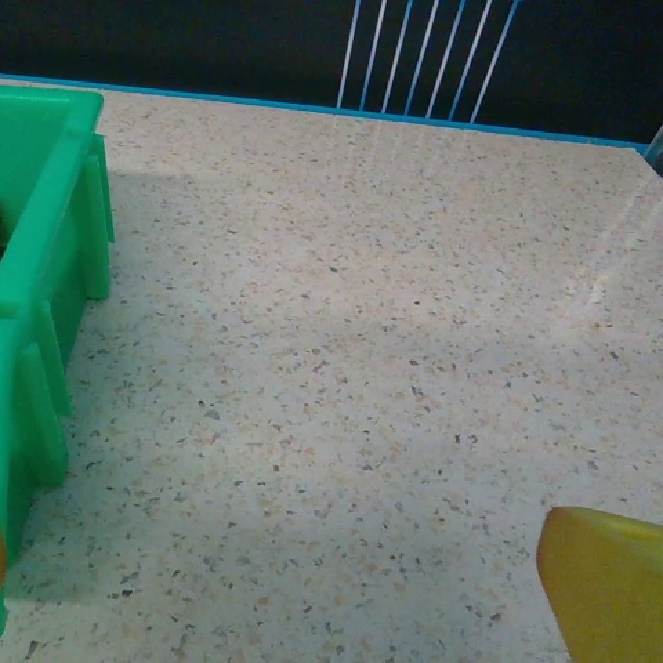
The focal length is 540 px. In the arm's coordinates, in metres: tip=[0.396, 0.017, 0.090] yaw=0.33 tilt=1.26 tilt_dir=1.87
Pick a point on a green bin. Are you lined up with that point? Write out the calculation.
Green bin: pixel (26, 346)
Going straight down, the gripper lands: below the image
Offset right in the image ≈ -0.057 m
Offset up in the image ≈ 0.048 m
Image right, in the arm's axes = (cos(yaw), sin(yaw)) = (cos(0.33), sin(0.33)) = (0.946, 0.324)
Image up, in the arm's axes = (-sin(yaw), cos(yaw)) = (-0.324, 0.946)
Move = offset right * image right + offset up * image up = -0.057 * (0.946, 0.324) + 0.048 * (-0.324, 0.946) = (-0.069, 0.027) m
Goal = tip + move = (0.396, 0.017) + (-0.069, 0.027) = (0.327, 0.044) m
Length of the move = sqrt((-0.069)^2 + 0.027^2) = 0.074 m
Lined up (within 0.02 m)? 0.074 >= 0.02, so no
